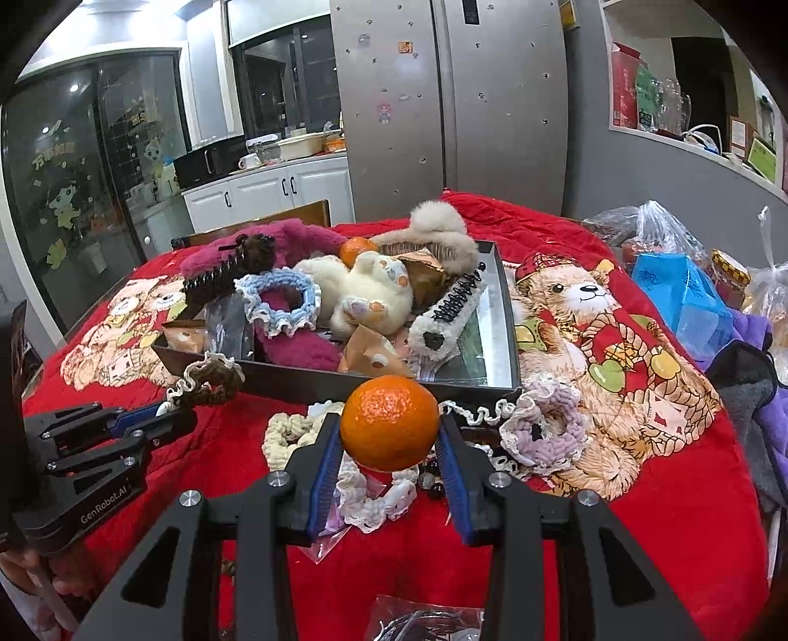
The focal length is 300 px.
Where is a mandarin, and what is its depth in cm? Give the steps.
Position in the image: (389, 421)
Edges: (341, 414), (437, 433)
Apparent span = sqrt((437 - 341)^2 + (433 - 414)^2) = 98 px
Real span ≈ 3.5 cm
Distance = focal length * real span / apparent span = 300 * 3.5 / 98 = 10.7 cm
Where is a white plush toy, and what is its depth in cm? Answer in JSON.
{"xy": [373, 295], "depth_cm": 22.4}
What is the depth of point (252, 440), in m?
0.190
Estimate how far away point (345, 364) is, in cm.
19.7
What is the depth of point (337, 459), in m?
0.100
